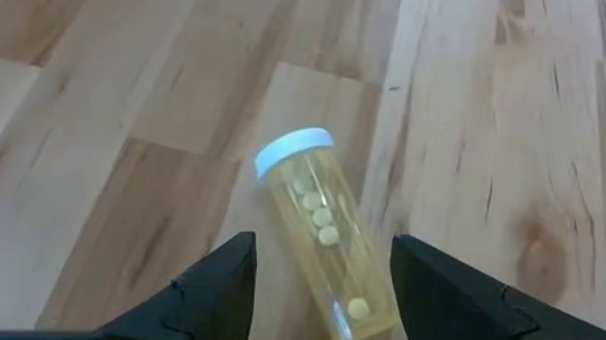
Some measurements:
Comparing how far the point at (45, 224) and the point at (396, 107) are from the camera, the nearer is the point at (45, 224).
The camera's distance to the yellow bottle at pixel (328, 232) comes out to 13.4 centimetres.
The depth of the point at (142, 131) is 14.6 centimetres.
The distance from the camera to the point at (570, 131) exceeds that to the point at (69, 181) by 2.5 centimetres.
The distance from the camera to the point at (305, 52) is 16.7 centimetres.
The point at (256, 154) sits 14.6 centimetres from the camera.
